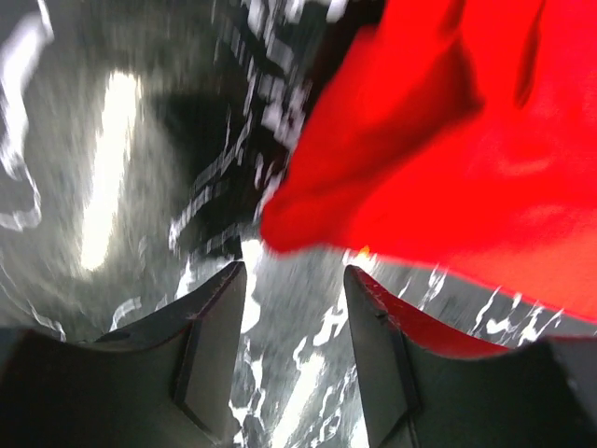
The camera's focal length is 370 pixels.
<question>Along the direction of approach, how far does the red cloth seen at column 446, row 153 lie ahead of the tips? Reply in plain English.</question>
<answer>In the gripper's forward direction, the gap from the tips to the red cloth seen at column 446, row 153 measures 2.9 cm.</answer>
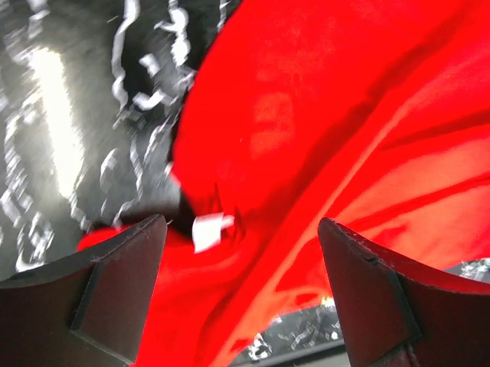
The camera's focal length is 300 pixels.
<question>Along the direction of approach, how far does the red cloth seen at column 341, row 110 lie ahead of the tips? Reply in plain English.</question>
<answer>In the gripper's forward direction, the gap from the tips to the red cloth measures 10.6 cm.</answer>
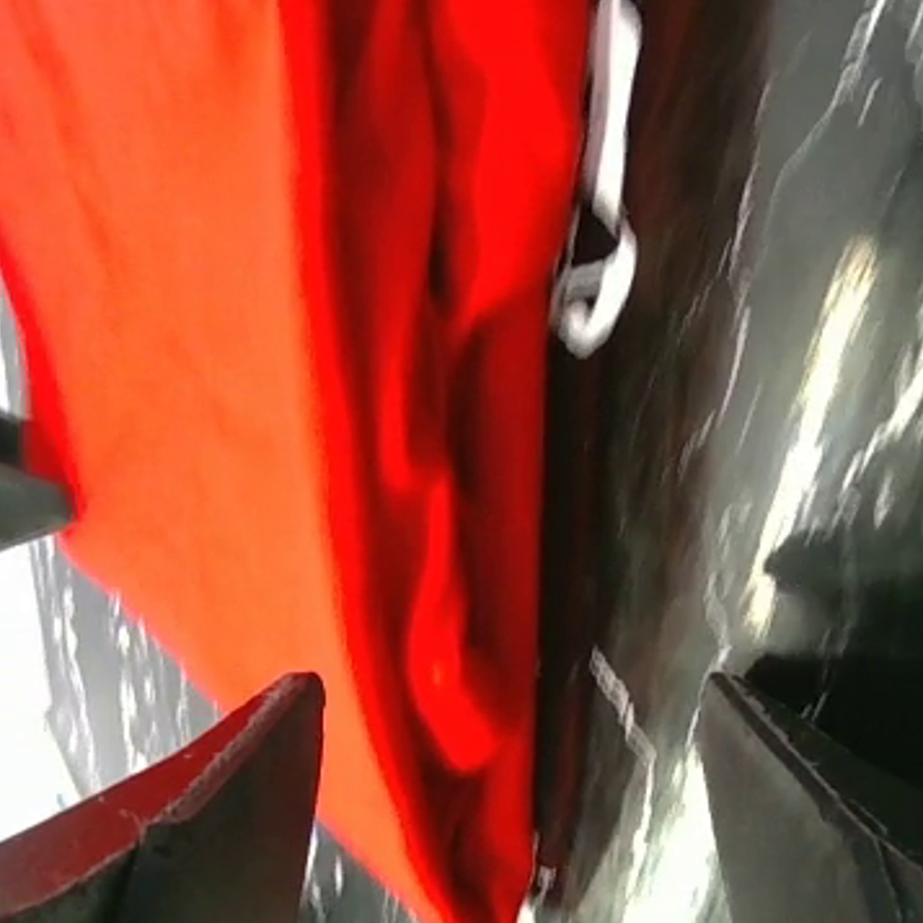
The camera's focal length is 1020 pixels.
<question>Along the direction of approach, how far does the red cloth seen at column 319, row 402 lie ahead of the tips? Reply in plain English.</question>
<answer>In the gripper's forward direction, the gap from the tips to the red cloth measures 3.1 cm.</answer>
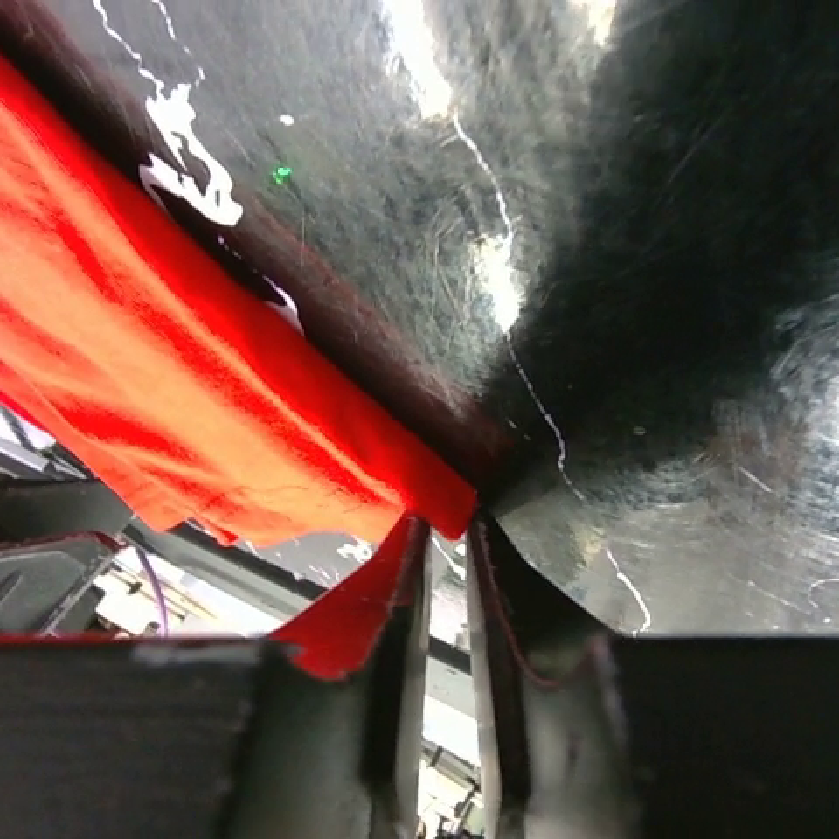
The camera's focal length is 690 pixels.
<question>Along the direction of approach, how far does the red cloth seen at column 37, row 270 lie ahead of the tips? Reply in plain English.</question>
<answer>In the gripper's forward direction, the gap from the tips to the red cloth seen at column 37, row 270 measures 2.6 cm.</answer>
